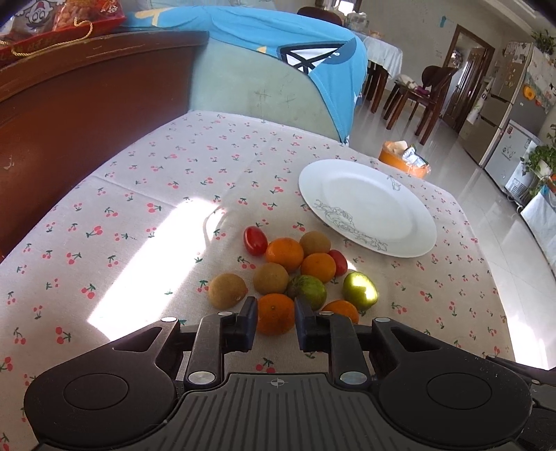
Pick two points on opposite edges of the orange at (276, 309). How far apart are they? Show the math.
Actual span: about 3.2 cm
Opposite edges: (276, 293), (276, 335)
Span in the image = 335 - 293 = 42 px
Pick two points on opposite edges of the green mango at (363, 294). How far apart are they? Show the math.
Actual span: about 3.6 cm
Opposite edges: (344, 278), (375, 304)
Span in the image = sqrt((375 - 344)^2 + (304 - 278)^2) = 40 px
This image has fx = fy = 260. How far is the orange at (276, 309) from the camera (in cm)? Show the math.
Depth = focal length * actual span / span in the image = 260 * 3.2 / 42 = 19.8 cm
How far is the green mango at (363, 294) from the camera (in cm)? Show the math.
Depth = focal length * actual span / span in the image = 260 * 3.6 / 40 = 23.4 cm
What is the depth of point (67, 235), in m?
0.194
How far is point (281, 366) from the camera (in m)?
0.173
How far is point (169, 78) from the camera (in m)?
0.355
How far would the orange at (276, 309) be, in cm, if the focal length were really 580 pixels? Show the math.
Depth = focal length * actual span / span in the image = 580 * 3.2 / 42 = 44.2 cm
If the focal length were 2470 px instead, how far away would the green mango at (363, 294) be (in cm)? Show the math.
Depth = focal length * actual span / span in the image = 2470 * 3.6 / 40 = 222.3 cm
